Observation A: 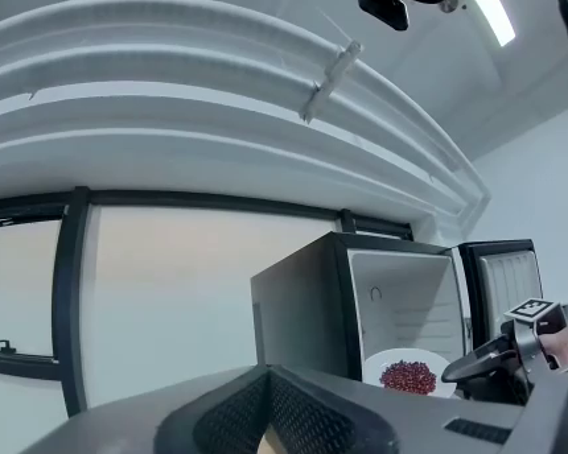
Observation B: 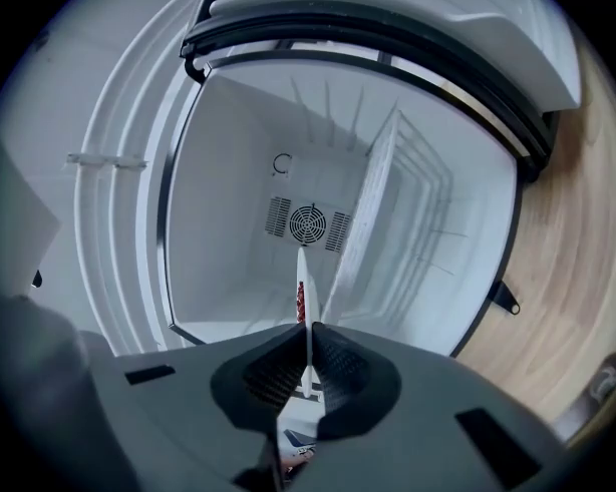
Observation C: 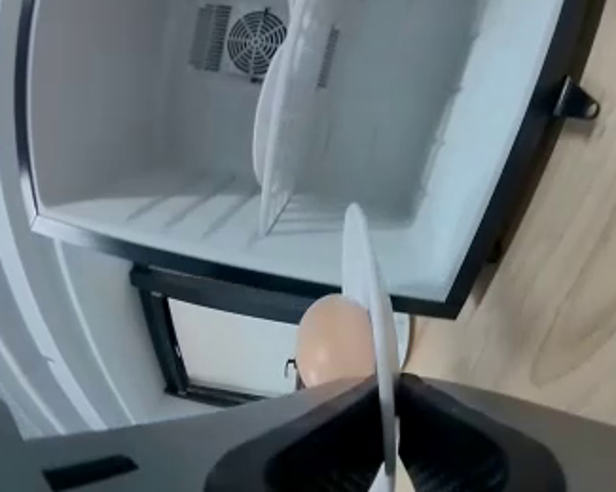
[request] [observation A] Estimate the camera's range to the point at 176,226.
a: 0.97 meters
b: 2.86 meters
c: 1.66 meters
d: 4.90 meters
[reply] a: 0.97 meters
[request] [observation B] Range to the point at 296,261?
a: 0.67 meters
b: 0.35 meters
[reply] b: 0.35 meters
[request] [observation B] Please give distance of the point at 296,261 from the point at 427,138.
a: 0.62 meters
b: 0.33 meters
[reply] b: 0.33 meters
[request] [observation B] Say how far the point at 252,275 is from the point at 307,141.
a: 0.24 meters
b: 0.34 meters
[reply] b: 0.34 meters
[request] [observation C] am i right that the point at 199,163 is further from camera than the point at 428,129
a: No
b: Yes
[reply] b: Yes
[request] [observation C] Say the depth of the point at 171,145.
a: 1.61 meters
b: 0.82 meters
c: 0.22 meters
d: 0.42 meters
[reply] d: 0.42 meters
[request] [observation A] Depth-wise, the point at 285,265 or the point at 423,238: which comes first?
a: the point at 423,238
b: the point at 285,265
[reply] b: the point at 285,265
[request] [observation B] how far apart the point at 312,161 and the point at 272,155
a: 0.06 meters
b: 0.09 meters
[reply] b: 0.09 meters
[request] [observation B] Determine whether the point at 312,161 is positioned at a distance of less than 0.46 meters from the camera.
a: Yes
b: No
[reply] a: Yes
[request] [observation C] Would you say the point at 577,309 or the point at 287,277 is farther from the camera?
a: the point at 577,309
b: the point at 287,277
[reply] b: the point at 287,277
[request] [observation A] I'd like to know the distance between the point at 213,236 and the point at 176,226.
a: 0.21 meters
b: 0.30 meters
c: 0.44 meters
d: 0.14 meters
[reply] a: 0.21 meters
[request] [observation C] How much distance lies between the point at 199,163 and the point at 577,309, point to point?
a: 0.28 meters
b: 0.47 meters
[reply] b: 0.47 meters
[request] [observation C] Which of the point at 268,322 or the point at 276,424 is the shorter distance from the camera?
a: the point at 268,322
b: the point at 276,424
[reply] b: the point at 276,424
